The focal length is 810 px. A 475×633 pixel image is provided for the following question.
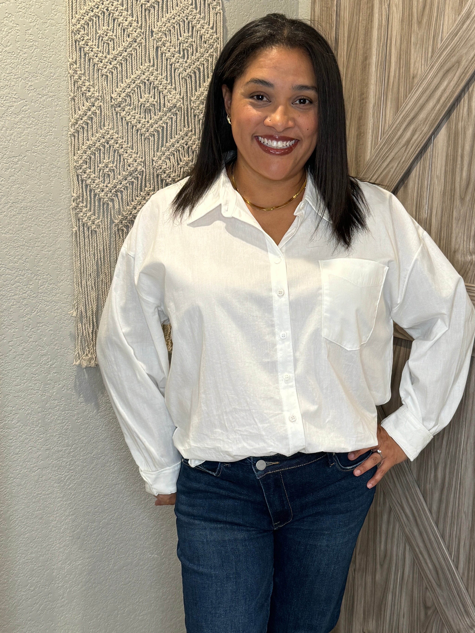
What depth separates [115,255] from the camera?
1.89 meters

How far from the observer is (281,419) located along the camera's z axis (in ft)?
4.83

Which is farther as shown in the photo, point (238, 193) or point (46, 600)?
point (46, 600)

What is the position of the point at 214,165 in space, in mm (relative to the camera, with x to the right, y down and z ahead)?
(-44, -297, 1641)

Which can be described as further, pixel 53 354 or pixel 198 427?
pixel 53 354

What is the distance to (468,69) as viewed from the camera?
5.40ft

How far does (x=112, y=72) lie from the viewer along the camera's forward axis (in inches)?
72.0

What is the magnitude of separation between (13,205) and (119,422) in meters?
0.51

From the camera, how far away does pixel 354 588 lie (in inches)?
79.8

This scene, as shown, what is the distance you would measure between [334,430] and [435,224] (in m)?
0.54

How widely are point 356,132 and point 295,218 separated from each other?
19.5 inches

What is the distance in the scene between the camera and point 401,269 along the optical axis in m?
1.60

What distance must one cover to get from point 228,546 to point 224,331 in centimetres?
41

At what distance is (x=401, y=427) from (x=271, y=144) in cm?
62

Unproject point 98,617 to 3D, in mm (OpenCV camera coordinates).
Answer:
(-360, 774, 2036)

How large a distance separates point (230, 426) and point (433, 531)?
61 centimetres

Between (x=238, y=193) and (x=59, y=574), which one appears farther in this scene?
(x=59, y=574)

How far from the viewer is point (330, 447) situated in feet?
4.92

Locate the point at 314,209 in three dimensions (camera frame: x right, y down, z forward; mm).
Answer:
(149, -204, 1574)

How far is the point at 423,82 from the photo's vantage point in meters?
1.75

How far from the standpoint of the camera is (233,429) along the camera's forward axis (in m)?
1.49
